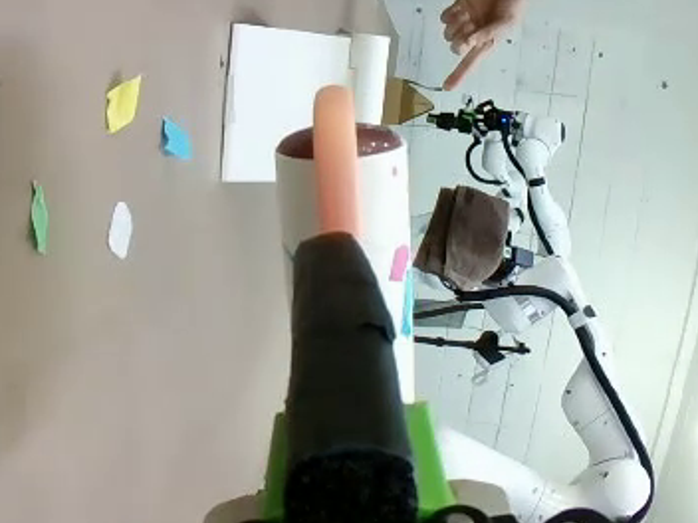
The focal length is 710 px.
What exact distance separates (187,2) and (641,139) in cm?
407.2

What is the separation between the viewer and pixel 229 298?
51.6cm

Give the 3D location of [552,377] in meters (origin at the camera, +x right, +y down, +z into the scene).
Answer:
(1.200, 0.683, 4.068)

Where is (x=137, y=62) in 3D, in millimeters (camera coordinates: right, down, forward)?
(-95, -90, 304)

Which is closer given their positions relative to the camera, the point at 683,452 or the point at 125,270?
the point at 125,270

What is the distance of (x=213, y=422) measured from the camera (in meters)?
0.511

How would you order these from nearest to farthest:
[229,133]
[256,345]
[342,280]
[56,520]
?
[342,280] < [56,520] < [229,133] < [256,345]

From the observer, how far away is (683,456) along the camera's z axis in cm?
387.2

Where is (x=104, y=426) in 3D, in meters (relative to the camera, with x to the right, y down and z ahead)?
(-0.115, 0.077, 0.316)

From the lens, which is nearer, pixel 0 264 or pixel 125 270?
pixel 0 264

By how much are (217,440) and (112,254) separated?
0.270 meters

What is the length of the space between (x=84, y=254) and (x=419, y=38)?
4069mm

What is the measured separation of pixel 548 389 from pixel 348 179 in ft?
13.599

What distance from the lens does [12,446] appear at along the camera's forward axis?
0.766ft

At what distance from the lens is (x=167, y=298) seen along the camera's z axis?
0.385m

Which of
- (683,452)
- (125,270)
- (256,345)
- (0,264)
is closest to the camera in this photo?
(0,264)

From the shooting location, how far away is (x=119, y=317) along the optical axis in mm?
323

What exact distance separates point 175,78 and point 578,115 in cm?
398.9

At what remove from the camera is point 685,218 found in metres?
3.977

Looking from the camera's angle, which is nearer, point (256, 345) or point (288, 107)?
point (288, 107)

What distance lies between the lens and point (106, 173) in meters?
0.290

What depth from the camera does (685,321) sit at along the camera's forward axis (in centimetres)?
407.7

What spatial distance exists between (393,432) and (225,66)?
14.40 inches
